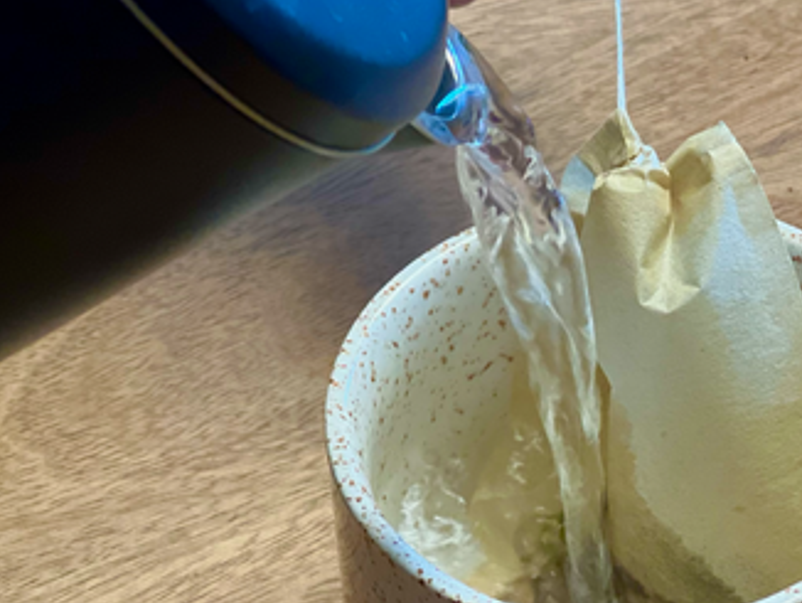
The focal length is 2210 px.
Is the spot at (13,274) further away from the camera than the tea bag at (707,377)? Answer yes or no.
No.
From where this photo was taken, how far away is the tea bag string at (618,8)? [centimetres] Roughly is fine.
38 cm from the camera.
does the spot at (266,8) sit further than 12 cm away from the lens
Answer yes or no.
Yes.
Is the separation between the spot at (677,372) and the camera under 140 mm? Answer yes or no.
No.
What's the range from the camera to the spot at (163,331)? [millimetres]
Looks like 423 mm.
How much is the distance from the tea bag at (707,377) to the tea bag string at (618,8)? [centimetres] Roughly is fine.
It comes to 7 cm.
